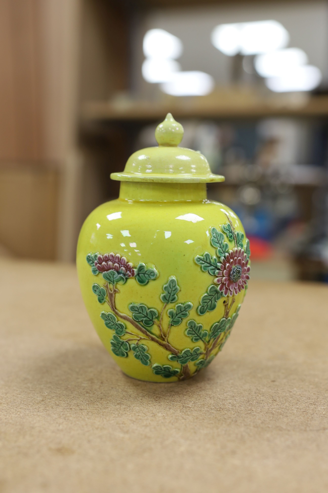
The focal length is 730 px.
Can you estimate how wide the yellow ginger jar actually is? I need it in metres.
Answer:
Best guess: 0.13 m.
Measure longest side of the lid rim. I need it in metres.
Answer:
0.08 m end to end.
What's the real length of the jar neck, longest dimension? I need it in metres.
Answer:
That's around 0.07 m.
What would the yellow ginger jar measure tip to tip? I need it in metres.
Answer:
0.20 m, roughly.
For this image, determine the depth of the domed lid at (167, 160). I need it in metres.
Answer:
The domed lid at (167, 160) sits about 0.54 m away.
